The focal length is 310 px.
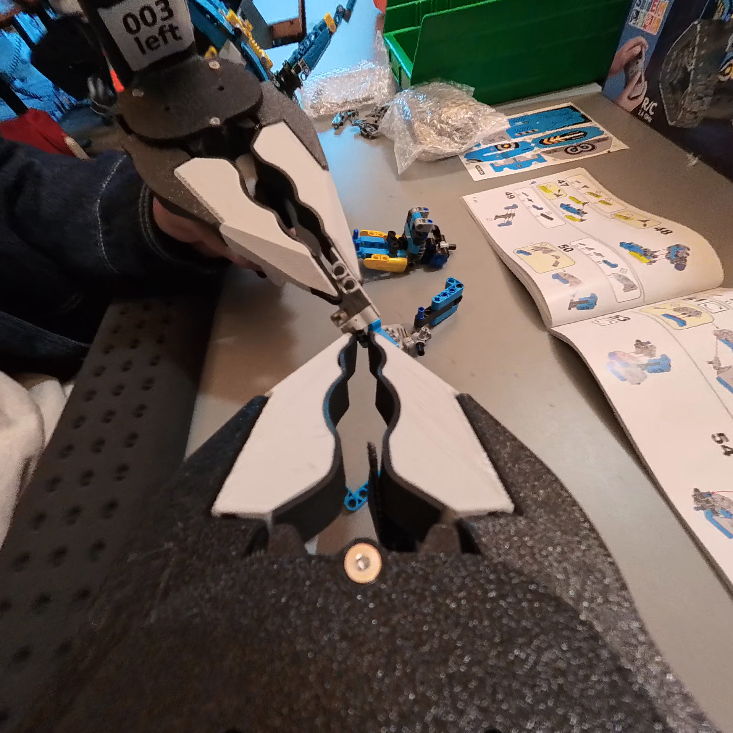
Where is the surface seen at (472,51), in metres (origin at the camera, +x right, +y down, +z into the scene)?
(0.128, -0.379, 0.370)

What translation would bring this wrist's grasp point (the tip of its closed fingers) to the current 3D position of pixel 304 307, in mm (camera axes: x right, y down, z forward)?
(-55, -38, 125)

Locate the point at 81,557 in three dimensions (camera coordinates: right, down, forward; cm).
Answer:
(-15.9, 10.6, 17.1)

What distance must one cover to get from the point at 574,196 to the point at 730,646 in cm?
33.6

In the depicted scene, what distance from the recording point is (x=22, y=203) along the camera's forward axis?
0.271 m

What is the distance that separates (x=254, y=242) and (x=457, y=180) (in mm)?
297

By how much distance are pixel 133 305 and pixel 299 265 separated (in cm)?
22.2

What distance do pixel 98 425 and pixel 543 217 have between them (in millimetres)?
407

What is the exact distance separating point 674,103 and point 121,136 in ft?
1.620

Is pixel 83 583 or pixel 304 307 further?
pixel 304 307

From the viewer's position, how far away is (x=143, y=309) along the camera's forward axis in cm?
27.1

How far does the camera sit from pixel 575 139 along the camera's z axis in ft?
1.172

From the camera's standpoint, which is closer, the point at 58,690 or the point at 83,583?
the point at 58,690

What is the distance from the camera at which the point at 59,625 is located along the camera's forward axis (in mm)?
155

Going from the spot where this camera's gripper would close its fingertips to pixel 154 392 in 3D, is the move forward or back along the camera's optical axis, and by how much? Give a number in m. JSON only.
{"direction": "forward", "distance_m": 0.072}

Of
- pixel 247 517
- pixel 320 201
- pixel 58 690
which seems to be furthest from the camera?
pixel 320 201

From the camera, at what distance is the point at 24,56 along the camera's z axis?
114.07 inches

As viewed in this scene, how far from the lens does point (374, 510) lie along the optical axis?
18.1 cm

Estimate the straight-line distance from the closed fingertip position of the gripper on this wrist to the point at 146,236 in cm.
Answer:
20.1

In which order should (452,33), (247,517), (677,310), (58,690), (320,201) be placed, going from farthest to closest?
1. (452,33)
2. (677,310)
3. (320,201)
4. (247,517)
5. (58,690)

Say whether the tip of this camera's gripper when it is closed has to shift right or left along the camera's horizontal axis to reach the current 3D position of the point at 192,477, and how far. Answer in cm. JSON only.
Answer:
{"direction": "left", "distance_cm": 3.9}

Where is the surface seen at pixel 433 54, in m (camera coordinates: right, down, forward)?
(0.080, -0.373, 0.367)

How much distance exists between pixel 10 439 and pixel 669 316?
1.585 ft

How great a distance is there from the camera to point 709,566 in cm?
14.9

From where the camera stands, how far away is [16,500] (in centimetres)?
22.2

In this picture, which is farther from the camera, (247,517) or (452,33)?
(452,33)

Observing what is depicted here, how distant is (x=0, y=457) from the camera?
0.729 ft
